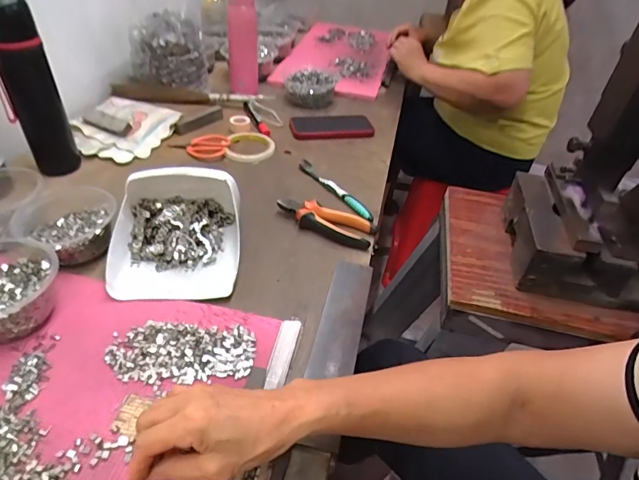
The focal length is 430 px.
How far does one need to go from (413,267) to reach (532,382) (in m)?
0.584

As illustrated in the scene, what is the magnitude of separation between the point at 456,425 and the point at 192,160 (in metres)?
0.606

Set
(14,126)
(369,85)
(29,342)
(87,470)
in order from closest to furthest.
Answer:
(87,470) < (29,342) < (14,126) < (369,85)

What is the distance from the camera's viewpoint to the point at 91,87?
88.0 centimetres

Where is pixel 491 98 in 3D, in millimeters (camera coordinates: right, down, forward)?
(409, -336, 1016)

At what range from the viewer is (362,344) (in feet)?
3.766

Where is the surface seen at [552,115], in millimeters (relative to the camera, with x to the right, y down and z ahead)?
(600, -320, 1098)

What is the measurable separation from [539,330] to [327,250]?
1.034 feet

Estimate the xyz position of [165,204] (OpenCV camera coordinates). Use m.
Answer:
(-0.212, -0.049, 0.590)

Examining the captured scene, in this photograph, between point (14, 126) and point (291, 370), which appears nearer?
point (291, 370)

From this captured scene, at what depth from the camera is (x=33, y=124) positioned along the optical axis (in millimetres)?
634

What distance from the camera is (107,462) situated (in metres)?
0.360

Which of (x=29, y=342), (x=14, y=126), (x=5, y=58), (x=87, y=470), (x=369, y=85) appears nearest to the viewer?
(x=87, y=470)

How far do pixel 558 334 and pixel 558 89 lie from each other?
754 mm

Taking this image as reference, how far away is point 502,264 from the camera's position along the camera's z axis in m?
0.654

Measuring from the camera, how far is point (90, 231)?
0.521 m

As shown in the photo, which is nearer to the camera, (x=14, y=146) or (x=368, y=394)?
(x=368, y=394)

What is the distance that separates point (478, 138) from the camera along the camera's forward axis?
3.762ft

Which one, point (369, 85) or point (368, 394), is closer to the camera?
point (368, 394)

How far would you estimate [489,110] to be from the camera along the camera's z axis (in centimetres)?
104.9

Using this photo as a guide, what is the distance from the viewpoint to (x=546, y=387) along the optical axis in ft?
1.138

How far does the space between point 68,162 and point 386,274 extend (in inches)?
42.87

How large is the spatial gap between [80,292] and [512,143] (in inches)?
41.76
